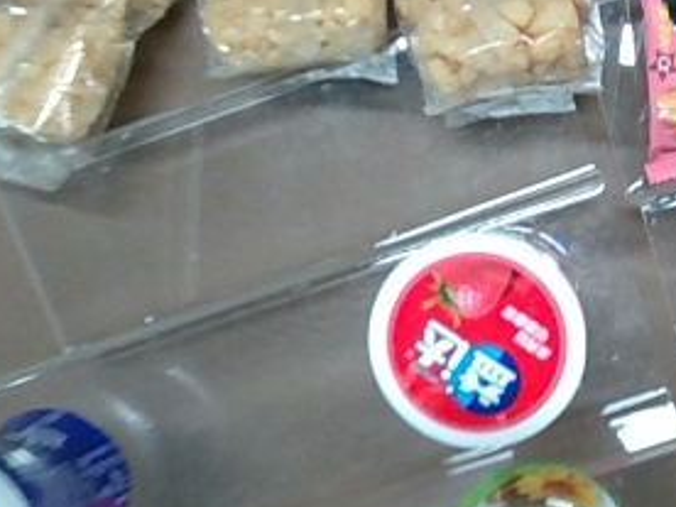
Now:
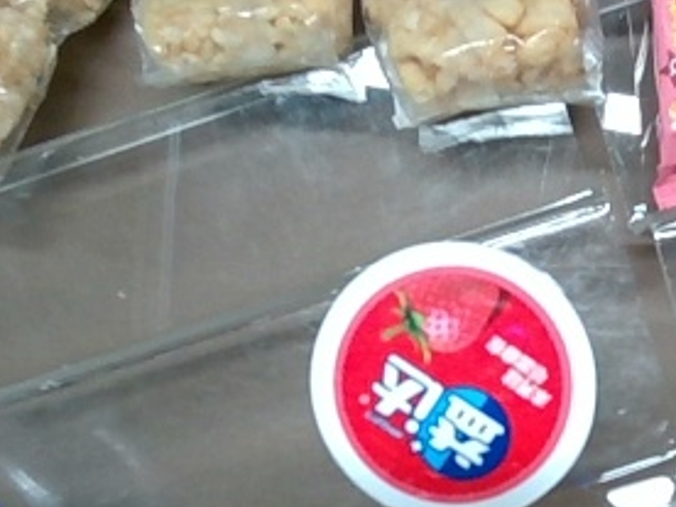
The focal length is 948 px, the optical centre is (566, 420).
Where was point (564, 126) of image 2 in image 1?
[570, 105]
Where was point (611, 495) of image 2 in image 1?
[607, 426]
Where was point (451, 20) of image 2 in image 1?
[472, 22]
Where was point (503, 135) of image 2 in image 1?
[518, 114]
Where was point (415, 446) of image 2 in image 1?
[448, 390]
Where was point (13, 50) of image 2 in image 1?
[98, 47]
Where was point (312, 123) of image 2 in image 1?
[352, 106]
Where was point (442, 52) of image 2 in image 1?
[464, 51]
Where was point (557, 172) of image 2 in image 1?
[563, 146]
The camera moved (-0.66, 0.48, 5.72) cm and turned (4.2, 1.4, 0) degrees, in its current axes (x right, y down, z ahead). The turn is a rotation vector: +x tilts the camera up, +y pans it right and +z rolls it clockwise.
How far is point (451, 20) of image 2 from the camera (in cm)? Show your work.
Match in image 1: (472, 22)
Lens distortion: small
Without the rotation = (472, 22) rotated by (-4.2, -1.4, 0) degrees = (451, 101)
Disparity in y = 101 - 20 = 81 px
Pixels from centre = 101 - 420 = -319 px
Depth = (focal length * move down - pixels from centre * move ahead) / disparity = (948 * 0.48 - (-319) * 5.72) / 81 = (455.04 - (-1824.68)) / 81 = 2279.72 / 81 = 28.1 cm
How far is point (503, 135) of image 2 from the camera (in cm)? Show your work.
Match in image 1: (518, 114)
Lens distortion: small
Without the rotation = (518, 114) rotated by (-4.2, -1.4, 0) degrees = (496, 189)
Disparity in y = 189 - 135 = 54 px
Pixels from centre = 189 - 420 = -231 px
Depth = (focal length * move down - pixels from centre * move ahead) / disparity = (948 * 0.48 - (-231) * 5.72) / 54 = (455.04 - (-1321.32)) / 54 = 1776.36 / 54 = 32.9 cm
